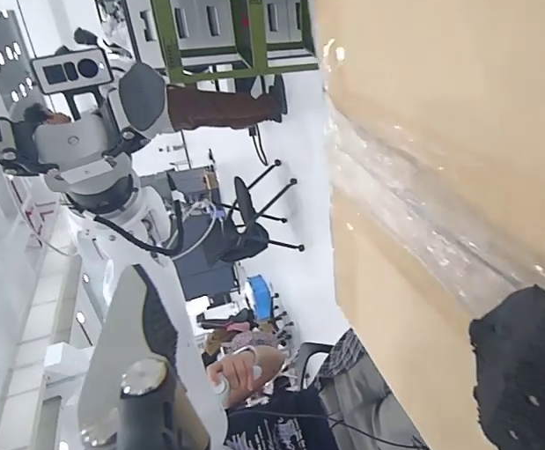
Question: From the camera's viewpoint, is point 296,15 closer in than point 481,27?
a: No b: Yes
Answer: a

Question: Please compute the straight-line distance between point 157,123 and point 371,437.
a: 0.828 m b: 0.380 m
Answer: a

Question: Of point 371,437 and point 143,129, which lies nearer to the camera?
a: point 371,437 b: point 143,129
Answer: b

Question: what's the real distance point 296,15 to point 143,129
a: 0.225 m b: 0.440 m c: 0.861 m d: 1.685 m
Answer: d

